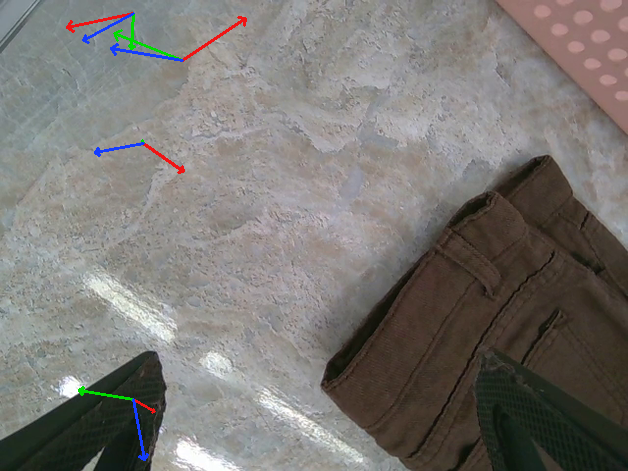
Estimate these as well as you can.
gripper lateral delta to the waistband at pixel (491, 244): Right by 10 cm
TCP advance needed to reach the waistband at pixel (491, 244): 12 cm
